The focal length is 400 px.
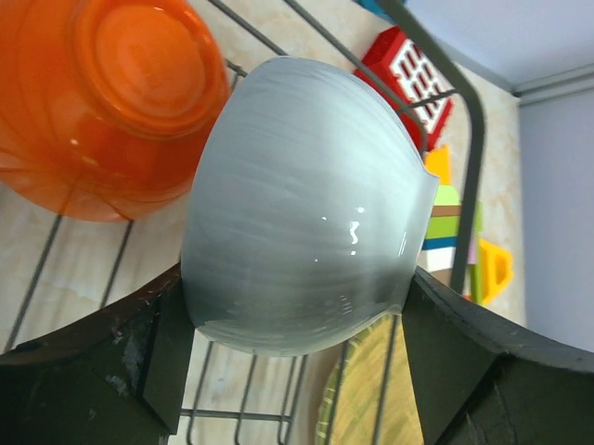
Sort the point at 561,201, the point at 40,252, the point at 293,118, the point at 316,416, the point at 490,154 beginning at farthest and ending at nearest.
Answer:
the point at 561,201, the point at 490,154, the point at 316,416, the point at 40,252, the point at 293,118

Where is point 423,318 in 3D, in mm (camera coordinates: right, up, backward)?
(36, -28, -115)

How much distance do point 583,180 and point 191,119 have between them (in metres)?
0.611

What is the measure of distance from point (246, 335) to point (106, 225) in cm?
12.3

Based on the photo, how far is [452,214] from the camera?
1.244 feet

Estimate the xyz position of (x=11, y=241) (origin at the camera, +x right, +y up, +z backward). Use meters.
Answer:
(-0.129, -0.009, -0.180)

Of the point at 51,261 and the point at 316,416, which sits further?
the point at 316,416

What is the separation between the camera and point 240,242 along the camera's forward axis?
0.370 feet

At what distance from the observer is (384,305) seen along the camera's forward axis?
12.5 cm

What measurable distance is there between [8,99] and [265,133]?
0.093 m

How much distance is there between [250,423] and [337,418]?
6.9 cm

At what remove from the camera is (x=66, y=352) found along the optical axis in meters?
0.067

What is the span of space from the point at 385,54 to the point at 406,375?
278mm

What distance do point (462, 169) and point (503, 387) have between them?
1.419ft

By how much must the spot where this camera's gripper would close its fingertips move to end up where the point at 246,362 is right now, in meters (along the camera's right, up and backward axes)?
(-0.033, -0.072, -0.110)

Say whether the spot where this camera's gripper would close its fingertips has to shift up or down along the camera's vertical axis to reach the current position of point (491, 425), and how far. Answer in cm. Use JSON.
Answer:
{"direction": "down", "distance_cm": 1.9}

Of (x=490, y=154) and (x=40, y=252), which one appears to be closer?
(x=40, y=252)

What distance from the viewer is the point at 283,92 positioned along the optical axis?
11.4 centimetres

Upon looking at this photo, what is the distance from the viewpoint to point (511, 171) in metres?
0.561

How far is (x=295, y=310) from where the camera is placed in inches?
4.58

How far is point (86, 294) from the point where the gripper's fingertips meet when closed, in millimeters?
118

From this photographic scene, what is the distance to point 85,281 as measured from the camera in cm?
20.0

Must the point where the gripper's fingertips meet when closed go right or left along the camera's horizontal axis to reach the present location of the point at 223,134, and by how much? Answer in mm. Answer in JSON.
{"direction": "left", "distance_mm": 22}

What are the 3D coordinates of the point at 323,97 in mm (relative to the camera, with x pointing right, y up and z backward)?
(7, 35, -113)

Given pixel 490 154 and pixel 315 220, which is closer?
pixel 315 220

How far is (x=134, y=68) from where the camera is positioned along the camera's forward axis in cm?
13.9

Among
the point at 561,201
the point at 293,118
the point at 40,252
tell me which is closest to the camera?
the point at 293,118
